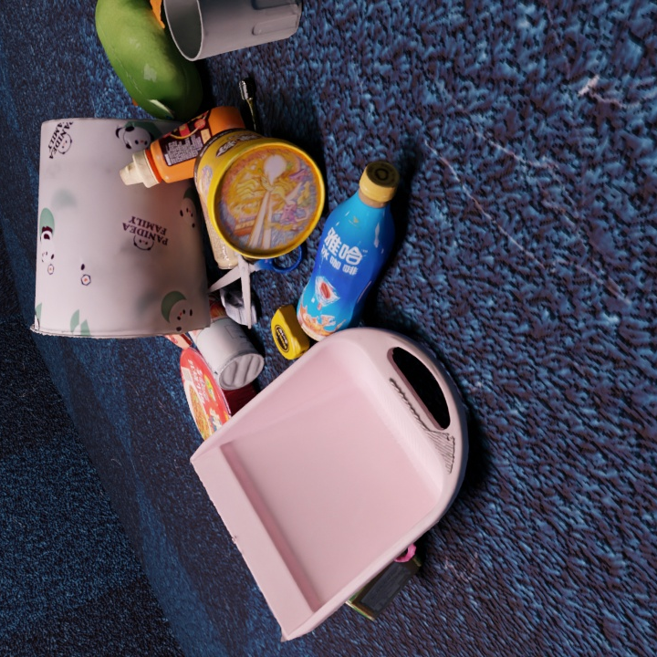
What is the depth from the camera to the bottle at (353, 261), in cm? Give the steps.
Edge pixels: (384, 161), (322, 339)
True size across the line of sight ≈ 17.2 cm
Size in the image = √((384 - 322)² + (339 - 161)²) = 188 px
Focal length ≈ 840 px
Depth = focal length · true size / size in the image = 840 · 17.2 / 188 = 76.9 cm
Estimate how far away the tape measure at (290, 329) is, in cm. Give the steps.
Edge pixels: (277, 309), (300, 357)
True size across the line of sight ≈ 6.3 cm
Size in the image = √((300 - 277)² + (357 - 309)²) = 53 px
Depth = focal length · true size / size in the image = 840 · 6.3 / 53 = 99.8 cm
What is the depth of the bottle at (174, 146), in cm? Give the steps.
Edge pixels: (124, 184), (242, 117)
True size across the line of sight ≈ 15.0 cm
Size in the image = √((242 - 124)² + (184 - 117)²) = 136 px
Depth = focal length · true size / size in the image = 840 · 15.0 / 136 = 92.6 cm
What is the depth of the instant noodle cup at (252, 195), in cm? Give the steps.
Edge pixels: (197, 189), (325, 189)
True size across the line of sight ≈ 13.1 cm
Size in the image = 325 - 197 = 128 px
Depth = focal length · true size / size in the image = 840 · 13.1 / 128 = 86.0 cm
